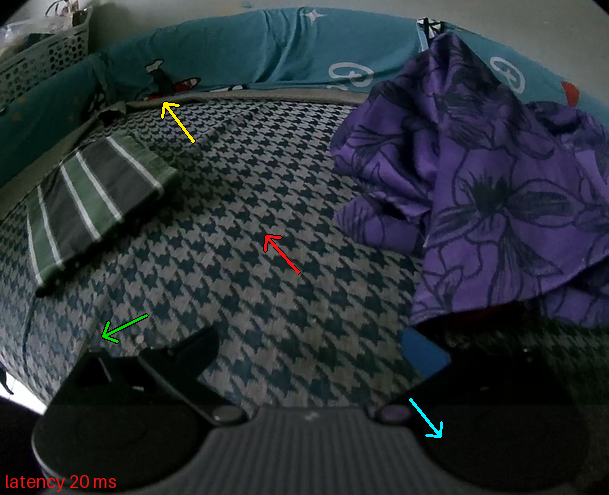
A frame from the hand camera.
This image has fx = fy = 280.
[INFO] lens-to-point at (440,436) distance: 4.8 centimeters
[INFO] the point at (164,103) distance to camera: 42.7 centimeters
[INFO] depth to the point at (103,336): 16.3 centimeters
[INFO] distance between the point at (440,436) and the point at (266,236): 20.1 centimeters
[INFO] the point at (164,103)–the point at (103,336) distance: 46.2 centimeters
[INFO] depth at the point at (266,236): 23.0 centimeters
